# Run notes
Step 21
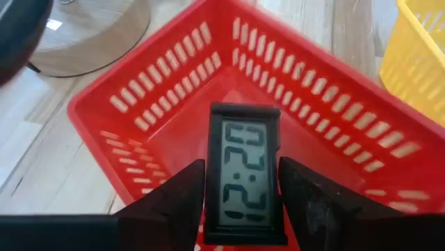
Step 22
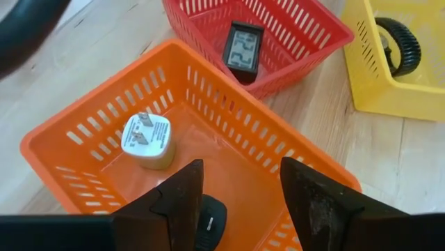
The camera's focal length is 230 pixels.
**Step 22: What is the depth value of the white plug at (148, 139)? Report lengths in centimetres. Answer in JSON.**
{"value_cm": 15.0}

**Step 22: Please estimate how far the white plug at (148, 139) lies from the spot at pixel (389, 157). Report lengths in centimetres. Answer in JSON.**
{"value_cm": 20.4}

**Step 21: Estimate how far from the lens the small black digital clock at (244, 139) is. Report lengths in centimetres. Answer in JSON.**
{"value_cm": 10.3}

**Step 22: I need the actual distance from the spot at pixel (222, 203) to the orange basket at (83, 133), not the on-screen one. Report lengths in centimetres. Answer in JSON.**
{"value_cm": 10.3}

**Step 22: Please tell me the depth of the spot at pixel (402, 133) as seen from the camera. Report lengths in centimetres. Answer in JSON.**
{"value_cm": 20.9}

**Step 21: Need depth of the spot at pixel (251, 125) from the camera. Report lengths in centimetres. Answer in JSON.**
{"value_cm": 10.6}

